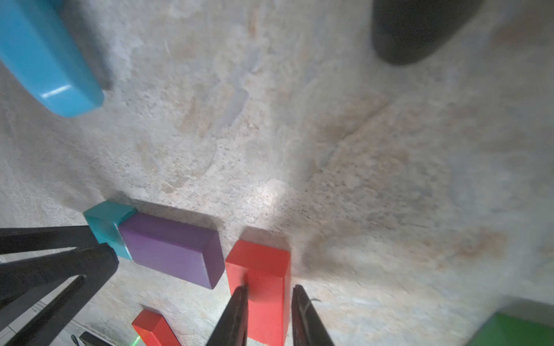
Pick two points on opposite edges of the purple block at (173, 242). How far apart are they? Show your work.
True size ≈ 3.0 cm
Edges: (163, 272), (180, 222)
Size in the image = √((180 - 163)² + (272 - 222)²) = 53 px
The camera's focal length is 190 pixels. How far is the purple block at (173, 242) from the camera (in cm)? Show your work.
Depth = focal length · true size / size in the image = 190 · 3.0 / 53 = 10.8 cm
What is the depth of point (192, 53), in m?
0.072
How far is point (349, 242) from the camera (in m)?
0.087
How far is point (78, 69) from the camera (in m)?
0.074
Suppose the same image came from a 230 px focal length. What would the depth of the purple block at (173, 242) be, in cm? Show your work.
Depth = focal length · true size / size in the image = 230 · 3.0 / 53 = 13.0 cm
